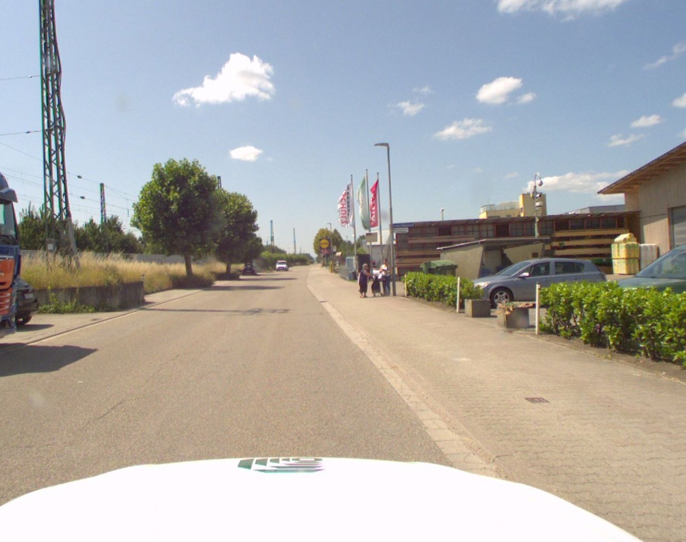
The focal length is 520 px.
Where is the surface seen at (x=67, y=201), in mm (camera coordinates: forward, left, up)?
(19331, 11068, 2733)

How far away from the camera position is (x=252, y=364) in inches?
309

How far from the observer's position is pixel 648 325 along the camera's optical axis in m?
7.70

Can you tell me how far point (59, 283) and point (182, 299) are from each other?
23.9 feet

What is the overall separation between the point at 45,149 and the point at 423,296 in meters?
15.8

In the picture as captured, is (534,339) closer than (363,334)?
Yes

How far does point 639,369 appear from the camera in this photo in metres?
7.28

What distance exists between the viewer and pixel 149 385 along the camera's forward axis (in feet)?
20.9

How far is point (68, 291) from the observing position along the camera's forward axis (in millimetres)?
16831

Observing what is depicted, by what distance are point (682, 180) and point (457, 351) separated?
1767 inches

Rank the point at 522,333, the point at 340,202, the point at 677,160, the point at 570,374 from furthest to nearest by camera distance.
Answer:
the point at 677,160
the point at 340,202
the point at 522,333
the point at 570,374

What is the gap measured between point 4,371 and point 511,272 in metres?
13.9

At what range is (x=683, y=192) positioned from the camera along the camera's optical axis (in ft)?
149

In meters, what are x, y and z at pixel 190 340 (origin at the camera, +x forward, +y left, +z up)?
(10.50, 3.23, -1.43)

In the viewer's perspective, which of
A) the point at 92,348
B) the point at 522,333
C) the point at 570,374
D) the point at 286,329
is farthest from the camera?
the point at 286,329

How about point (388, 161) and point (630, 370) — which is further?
point (388, 161)

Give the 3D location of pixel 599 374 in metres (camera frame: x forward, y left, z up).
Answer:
(6.97, -3.10, -1.27)

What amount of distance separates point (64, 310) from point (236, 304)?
21.6ft

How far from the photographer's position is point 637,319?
27.2 feet

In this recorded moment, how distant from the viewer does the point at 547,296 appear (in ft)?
34.3

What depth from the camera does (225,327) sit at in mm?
12562

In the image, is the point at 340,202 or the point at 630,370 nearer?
the point at 630,370

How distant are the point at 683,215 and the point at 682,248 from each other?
41.5m
